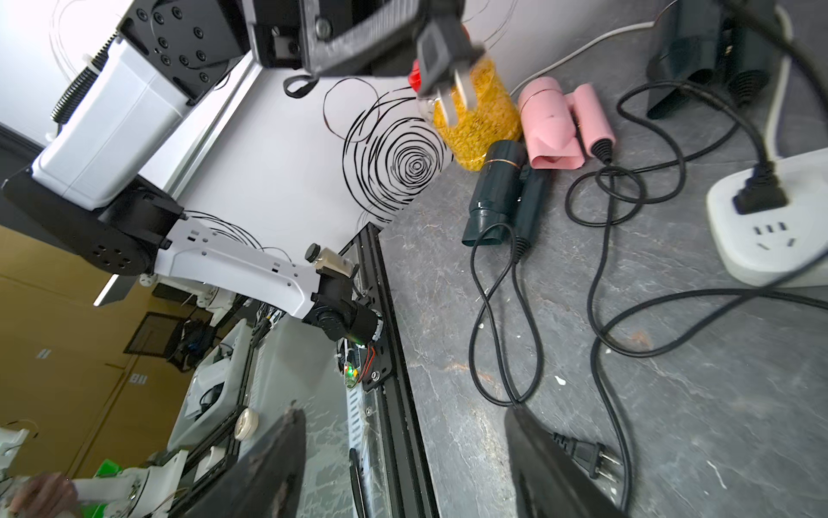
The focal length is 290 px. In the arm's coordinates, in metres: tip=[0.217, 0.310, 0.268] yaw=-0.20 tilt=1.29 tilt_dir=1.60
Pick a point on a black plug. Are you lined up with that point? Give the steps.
Black plug: at (588, 454)
Where the gripper would land if lowered straight down: (599, 499)
Gap right in the picture ≈ 0.006 m, ignoring height (the point only appears left of the landing spot because of the viewpoint)
Gap up in the picture ≈ 0.027 m
Picture right, in the arm's axes = (cos(yaw), sin(yaw)) = (cos(-0.20), sin(-0.20)) = (0.980, -0.199)
Picture up, in the arm's axes = (-sin(yaw), cos(yaw)) = (0.199, 0.980)
Move = gap right × picture right + gap up × picture up = 0.006 × (0.980, -0.199) + 0.027 × (0.199, 0.980) = (0.011, 0.025) m
New position = tip + move = (0.217, 0.310) + (0.011, 0.025) = (0.228, 0.335) m
Distance to move = √(0.011² + 0.025²) = 0.027 m
Lined up (within 0.02 m)? 0.027 ≥ 0.02, so no
